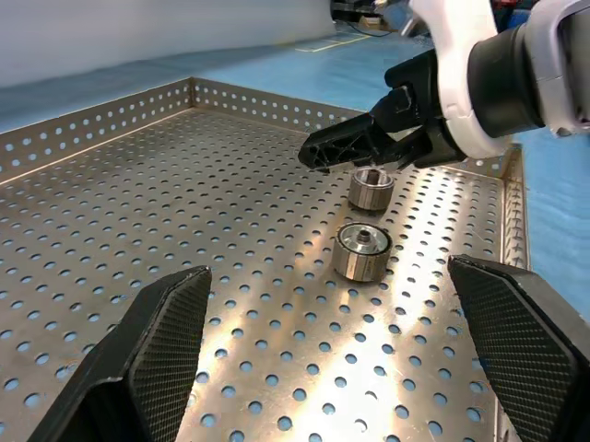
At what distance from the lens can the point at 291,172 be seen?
39.6cm

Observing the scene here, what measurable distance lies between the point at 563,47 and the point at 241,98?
426 millimetres

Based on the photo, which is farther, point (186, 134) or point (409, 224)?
point (186, 134)

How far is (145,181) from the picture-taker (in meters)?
0.36

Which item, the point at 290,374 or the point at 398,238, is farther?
the point at 398,238

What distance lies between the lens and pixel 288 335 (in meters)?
0.22

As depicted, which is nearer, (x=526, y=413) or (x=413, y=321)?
(x=526, y=413)

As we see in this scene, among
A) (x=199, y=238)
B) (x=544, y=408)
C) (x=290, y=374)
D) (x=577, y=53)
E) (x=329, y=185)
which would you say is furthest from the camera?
(x=329, y=185)

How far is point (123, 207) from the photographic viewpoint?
0.32 metres

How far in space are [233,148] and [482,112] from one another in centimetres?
30.6

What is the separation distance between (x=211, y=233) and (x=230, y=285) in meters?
0.06

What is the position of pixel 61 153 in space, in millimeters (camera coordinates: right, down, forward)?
(-248, -76, 382)

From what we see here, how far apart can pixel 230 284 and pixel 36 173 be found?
0.821ft

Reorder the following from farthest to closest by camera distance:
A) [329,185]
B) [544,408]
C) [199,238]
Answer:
[329,185] → [199,238] → [544,408]

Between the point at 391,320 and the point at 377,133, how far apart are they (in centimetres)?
12.2

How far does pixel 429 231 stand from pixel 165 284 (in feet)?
0.91

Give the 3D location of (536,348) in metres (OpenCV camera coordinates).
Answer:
(0.046, 0.023, 0.067)

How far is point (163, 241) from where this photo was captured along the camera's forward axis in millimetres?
289

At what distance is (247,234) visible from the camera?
30.5cm

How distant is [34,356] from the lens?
200 mm

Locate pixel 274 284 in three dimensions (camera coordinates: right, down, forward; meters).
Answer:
(-0.015, 0.043, 0.259)

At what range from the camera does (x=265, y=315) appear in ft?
0.78

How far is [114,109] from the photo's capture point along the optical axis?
431 millimetres
